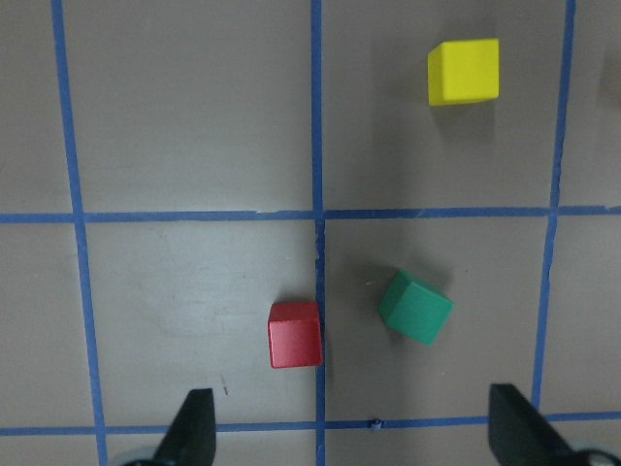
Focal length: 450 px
Query: Please say distance from gripper finger tip until the red block.
Result: Roughly 26.6 cm.
